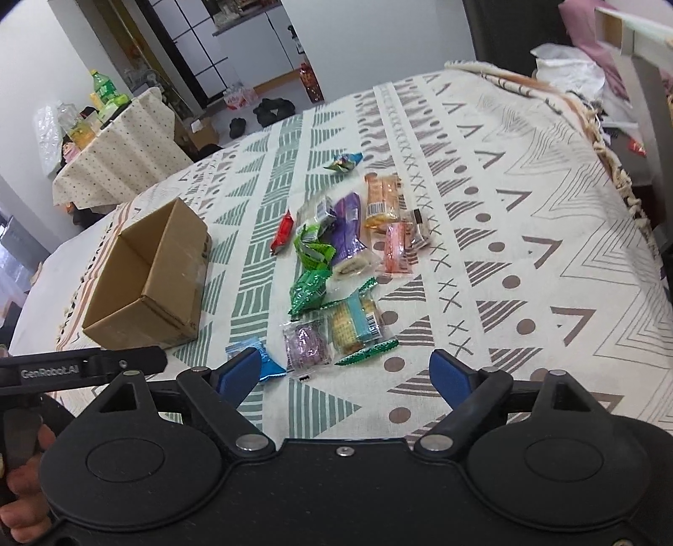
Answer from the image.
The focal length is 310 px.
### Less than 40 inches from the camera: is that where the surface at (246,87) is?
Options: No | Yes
No

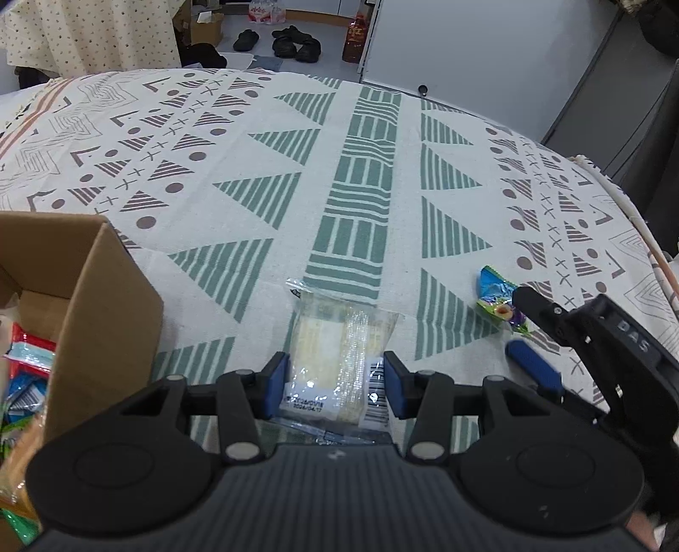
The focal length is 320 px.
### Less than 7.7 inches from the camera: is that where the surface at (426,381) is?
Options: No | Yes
Yes

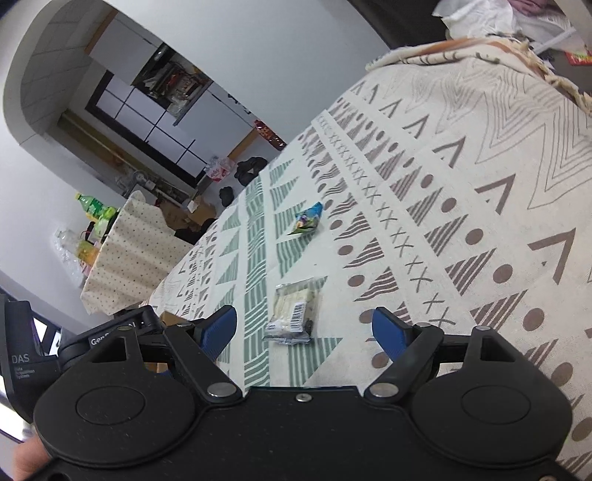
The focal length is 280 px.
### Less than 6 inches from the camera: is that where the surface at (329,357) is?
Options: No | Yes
No

